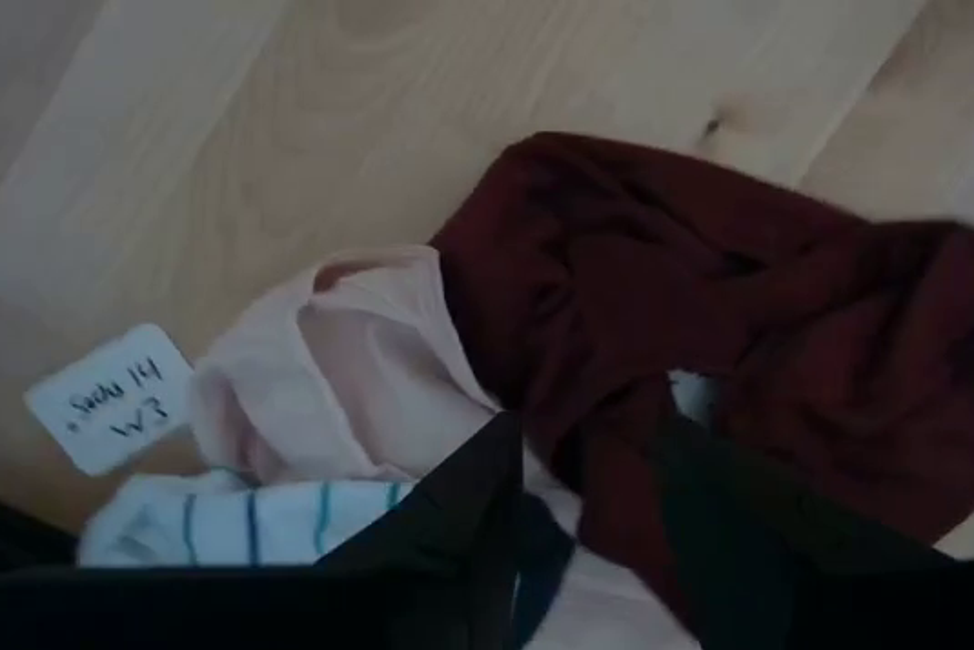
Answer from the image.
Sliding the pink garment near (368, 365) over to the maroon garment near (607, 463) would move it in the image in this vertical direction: down.
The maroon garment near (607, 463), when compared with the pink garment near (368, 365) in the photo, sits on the right.
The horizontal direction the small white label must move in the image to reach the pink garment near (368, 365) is right.
